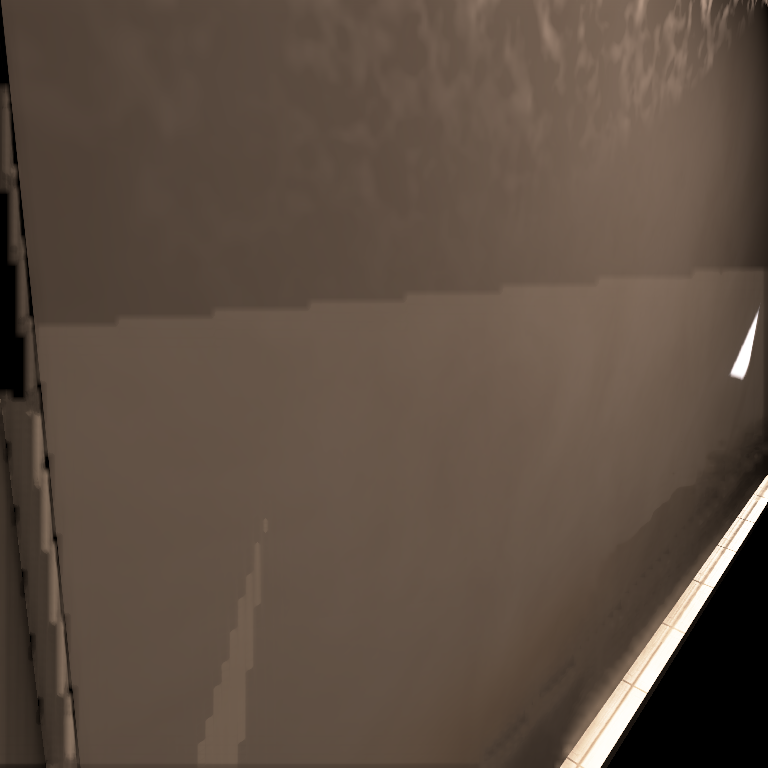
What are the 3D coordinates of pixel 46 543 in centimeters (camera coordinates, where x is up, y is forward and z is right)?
(-10.7, 39.5, -22.7)

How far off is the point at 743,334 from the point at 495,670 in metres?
1.501

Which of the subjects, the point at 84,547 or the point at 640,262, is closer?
the point at 84,547

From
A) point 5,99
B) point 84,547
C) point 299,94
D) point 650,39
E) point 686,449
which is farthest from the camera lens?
point 686,449

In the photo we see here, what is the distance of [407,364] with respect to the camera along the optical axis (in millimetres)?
623

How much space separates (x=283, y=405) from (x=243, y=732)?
1.050 ft

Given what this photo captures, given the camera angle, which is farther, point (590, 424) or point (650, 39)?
point (590, 424)

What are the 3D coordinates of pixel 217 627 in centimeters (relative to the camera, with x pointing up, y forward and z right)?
(-20.9, 50.5, -14.3)

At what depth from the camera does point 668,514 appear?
5.514 feet

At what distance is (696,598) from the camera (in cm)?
211.0

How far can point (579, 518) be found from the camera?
44.43 inches

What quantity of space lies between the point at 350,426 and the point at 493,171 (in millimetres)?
333

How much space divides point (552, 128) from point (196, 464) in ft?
1.953

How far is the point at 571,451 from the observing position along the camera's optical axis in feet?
3.355

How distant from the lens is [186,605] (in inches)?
18.72

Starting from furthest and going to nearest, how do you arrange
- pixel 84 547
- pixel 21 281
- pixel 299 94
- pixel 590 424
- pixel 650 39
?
pixel 590 424 → pixel 650 39 → pixel 299 94 → pixel 84 547 → pixel 21 281

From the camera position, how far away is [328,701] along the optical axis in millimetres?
649

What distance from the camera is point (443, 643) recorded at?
2.700ft

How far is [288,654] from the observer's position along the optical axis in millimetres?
582

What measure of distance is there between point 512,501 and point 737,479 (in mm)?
2084

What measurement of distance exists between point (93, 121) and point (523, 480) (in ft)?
2.430

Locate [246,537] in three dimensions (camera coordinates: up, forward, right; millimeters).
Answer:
(-132, 507, -119)

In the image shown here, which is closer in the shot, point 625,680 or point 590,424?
point 590,424
